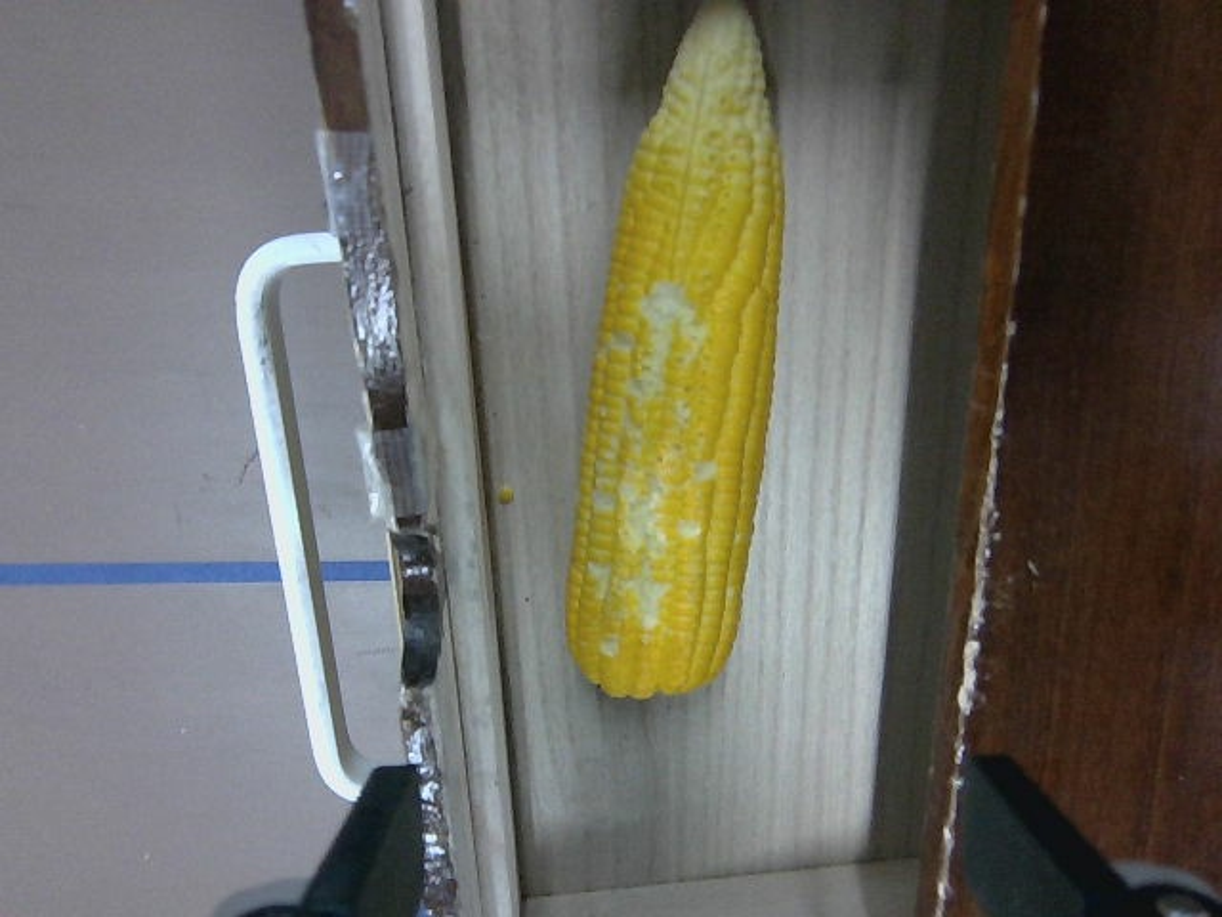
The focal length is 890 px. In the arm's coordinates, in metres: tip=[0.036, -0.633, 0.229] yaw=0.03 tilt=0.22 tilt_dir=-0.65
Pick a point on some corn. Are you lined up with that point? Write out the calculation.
Corn: at (680, 390)
Going straight down, the gripper lands at: (613, 603)
Error right in the picture: about 0.018 m
Error up in the picture: about 0.057 m
Picture right, in the arm's axes = (cos(yaw), sin(yaw)) = (cos(0.03), sin(0.03)) = (1.000, 0.030)
Picture up, in the arm's axes = (-sin(yaw), cos(yaw)) = (-0.030, 1.000)
Move = error right * picture right + error up * picture up = 0.018 * (1.000, 0.030) + 0.057 * (-0.030, 1.000) = (0.016, 0.058) m
New position = tip + move = (0.036, -0.633) + (0.016, 0.058) = (0.052, -0.575) m
Distance to move = sqrt(0.016^2 + 0.058^2) = 0.060 m
Lined up (within 0.02 m)? 0.060 >= 0.02, so no
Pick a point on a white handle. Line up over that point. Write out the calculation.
White handle: at (340, 765)
Going straight down, the gripper lands at: (613, 603)
Error right in the picture: about -0.078 m
Error up in the picture: about -0.054 m
Picture right, in the arm's axes = (cos(yaw), sin(yaw)) = (cos(0.03), sin(0.03)) = (1.000, 0.030)
Picture up, in the arm's axes = (-sin(yaw), cos(yaw)) = (-0.030, 1.000)
Move = error right * picture right + error up * picture up = -0.078 * (1.000, 0.030) + (-0.054) * (-0.030, 1.000) = (-0.076, -0.056) m
New position = tip + move = (0.036, -0.633) + (-0.076, -0.056) = (-0.040, -0.689) m
Distance to move = sqrt((-0.076)^2 + (-0.056)^2) = 0.094 m
Lined up to begin with (within 0.02 m)? 0.094 >= 0.02, so no
